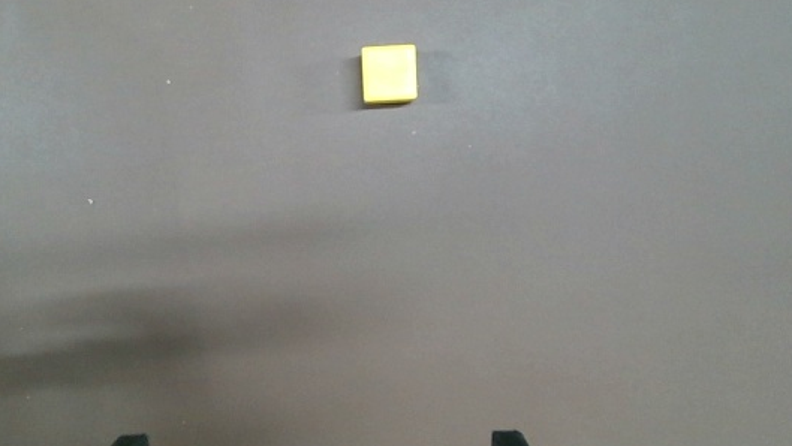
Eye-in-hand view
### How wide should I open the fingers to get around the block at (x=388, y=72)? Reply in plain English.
The estimated width of the block at (x=388, y=72) is 2 inches.

